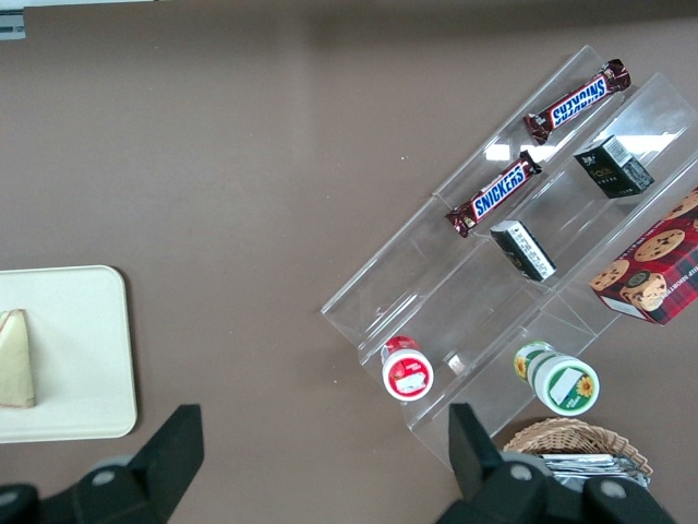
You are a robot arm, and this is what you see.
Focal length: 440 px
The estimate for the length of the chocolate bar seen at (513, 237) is 0.075 m.
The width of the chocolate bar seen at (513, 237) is 0.037 m.
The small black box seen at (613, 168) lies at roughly 0.475 m from the camera.
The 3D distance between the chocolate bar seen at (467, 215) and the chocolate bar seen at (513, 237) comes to 0.093 m.
